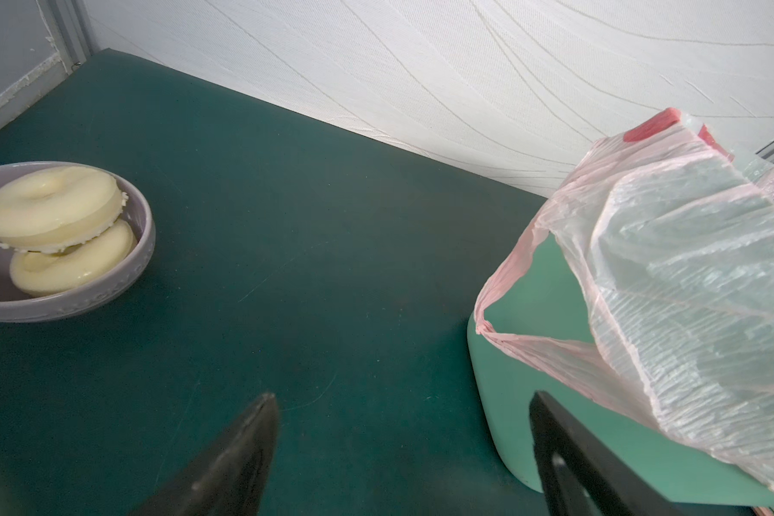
- fingertip-to-mint-green bin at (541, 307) distance: 17 centimetres
